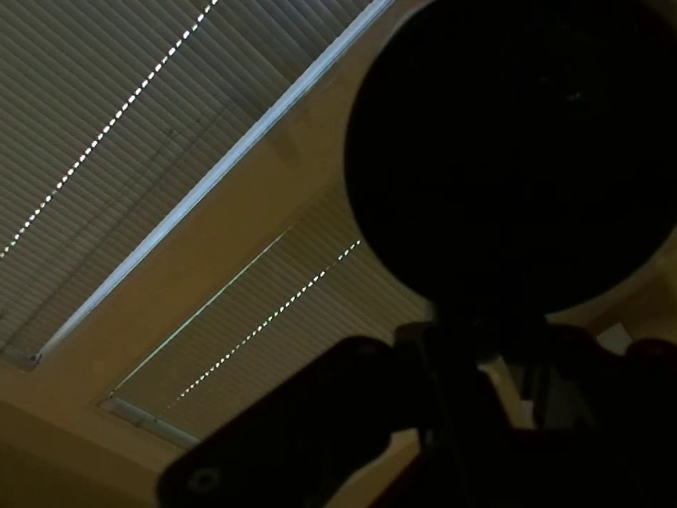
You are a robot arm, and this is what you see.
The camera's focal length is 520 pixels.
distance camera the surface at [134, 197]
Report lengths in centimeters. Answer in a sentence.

The camera is separated from the surface at [134, 197] by 96.8 centimeters.

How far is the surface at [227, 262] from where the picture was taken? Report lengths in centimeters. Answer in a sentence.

Measured from the camera, the surface at [227, 262] is 98.8 centimeters away.

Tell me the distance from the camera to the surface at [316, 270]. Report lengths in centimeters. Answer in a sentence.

Seen from the camera, the surface at [316, 270] lies at a depth of 100.3 centimeters.

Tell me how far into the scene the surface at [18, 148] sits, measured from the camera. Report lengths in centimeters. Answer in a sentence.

Along the camera's viewing axis, the surface at [18, 148] is 93.3 centimeters out.

